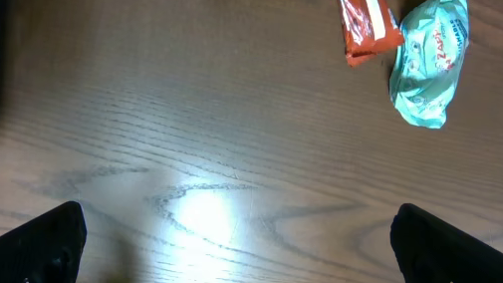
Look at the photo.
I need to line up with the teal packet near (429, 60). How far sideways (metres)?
right 0.166 metres

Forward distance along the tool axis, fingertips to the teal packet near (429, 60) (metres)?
about 0.195 metres

